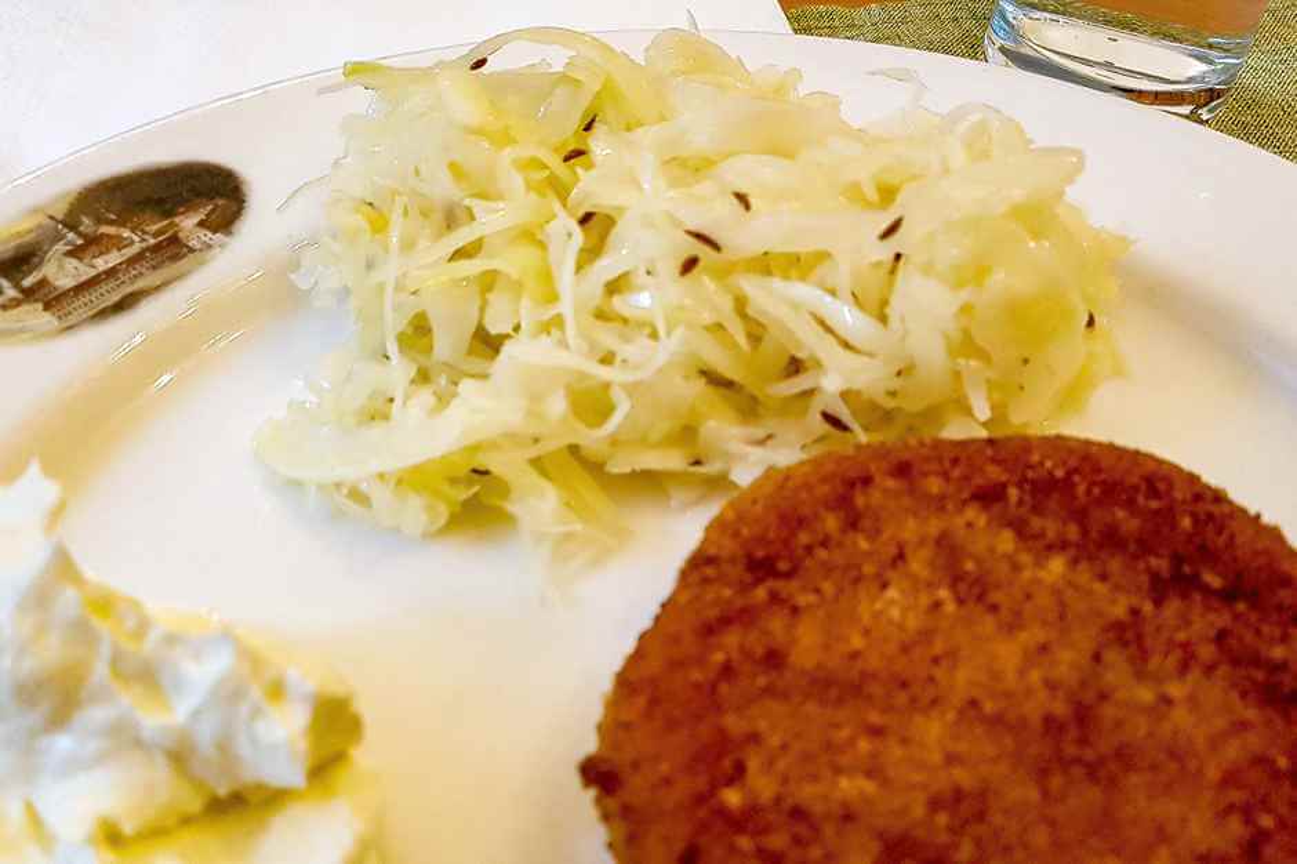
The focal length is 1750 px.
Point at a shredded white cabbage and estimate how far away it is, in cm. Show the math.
Location: (672, 285)
Edges: (320, 291), (1121, 250)
Size in pixels = sqrt((1121 - 320)^2 + (291 - 250)^2) = 802 px
Actual size ≈ 12.0 cm
Distance = focal length * actual size / size in pixels = 1750 * 12.0 / 802 = 26.2 cm
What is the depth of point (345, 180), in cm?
28.0
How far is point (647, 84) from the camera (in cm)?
27.9
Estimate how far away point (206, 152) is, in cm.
30.8
